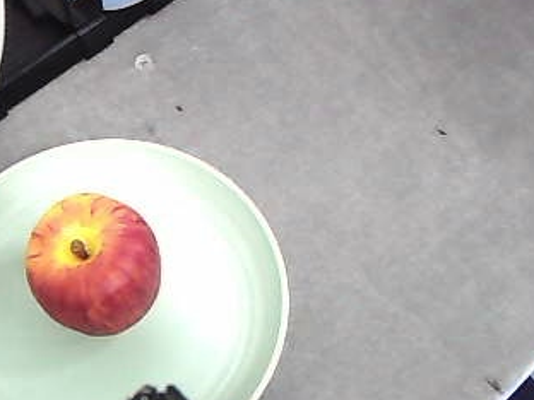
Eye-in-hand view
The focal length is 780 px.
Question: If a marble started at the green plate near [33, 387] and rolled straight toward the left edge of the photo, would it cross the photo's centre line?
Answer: No.

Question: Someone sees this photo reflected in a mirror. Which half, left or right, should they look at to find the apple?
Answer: Right.

